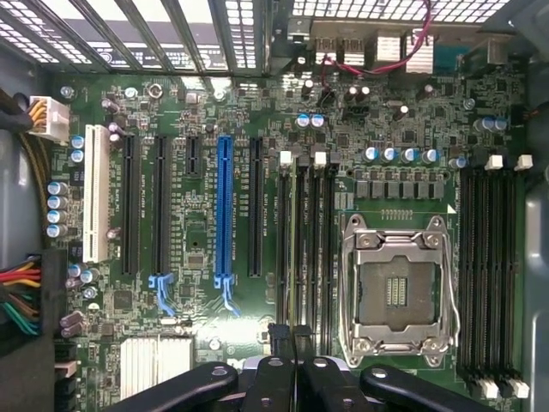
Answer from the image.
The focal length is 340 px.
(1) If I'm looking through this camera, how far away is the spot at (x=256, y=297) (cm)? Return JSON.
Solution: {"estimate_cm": 22.6}
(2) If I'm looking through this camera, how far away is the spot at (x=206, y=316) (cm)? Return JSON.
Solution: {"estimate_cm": 22.5}
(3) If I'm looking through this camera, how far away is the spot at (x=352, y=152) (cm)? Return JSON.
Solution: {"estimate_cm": 22.9}
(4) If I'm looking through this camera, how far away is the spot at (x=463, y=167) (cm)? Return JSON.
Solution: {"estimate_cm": 22.9}
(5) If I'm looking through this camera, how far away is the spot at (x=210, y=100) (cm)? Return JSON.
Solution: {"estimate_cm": 22.6}
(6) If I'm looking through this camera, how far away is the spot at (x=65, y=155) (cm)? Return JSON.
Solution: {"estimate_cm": 22.1}
